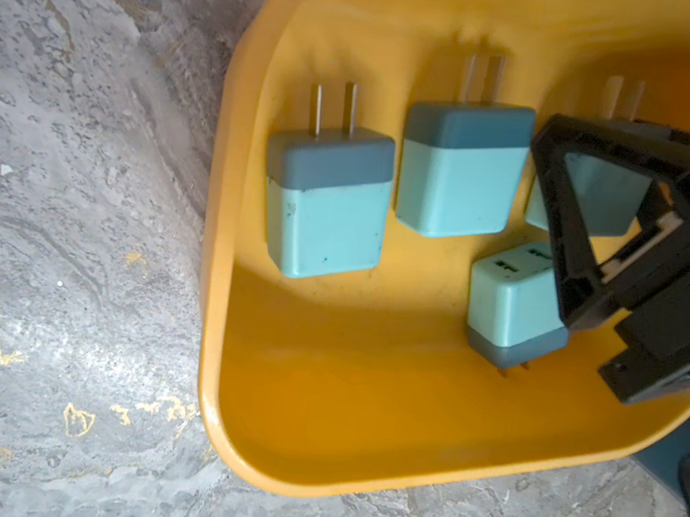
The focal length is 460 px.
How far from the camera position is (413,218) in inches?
7.58

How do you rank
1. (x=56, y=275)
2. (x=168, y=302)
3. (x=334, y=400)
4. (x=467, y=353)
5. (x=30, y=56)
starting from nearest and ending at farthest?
(x=30, y=56)
(x=56, y=275)
(x=168, y=302)
(x=334, y=400)
(x=467, y=353)

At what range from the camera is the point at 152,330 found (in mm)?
177

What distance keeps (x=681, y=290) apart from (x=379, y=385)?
0.365ft

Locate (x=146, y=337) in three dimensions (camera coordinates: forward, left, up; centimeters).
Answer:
(17.7, 8.3, -3.1)

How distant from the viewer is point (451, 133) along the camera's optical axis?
177 mm

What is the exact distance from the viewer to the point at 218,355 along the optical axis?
0.396 feet

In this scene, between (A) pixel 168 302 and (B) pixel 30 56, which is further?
(A) pixel 168 302

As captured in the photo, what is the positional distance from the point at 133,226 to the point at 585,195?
180mm

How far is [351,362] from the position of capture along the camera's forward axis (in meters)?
0.221

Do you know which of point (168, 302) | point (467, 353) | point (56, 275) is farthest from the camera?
point (467, 353)

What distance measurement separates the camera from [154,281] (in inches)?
6.71

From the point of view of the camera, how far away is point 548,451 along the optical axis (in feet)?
0.703

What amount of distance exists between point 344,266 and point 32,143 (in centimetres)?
11.5

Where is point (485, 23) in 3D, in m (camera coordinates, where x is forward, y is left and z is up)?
(0.193, -0.050, 0.083)

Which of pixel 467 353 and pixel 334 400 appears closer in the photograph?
pixel 334 400

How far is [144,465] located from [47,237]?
0.369 feet

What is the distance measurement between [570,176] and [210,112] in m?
0.141

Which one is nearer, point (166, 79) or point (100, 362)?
point (166, 79)

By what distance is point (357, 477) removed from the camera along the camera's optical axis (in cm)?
16.6

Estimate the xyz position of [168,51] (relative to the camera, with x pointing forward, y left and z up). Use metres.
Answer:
(0.147, 0.059, 0.064)

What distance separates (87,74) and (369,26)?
0.099 metres

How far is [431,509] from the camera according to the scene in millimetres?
307
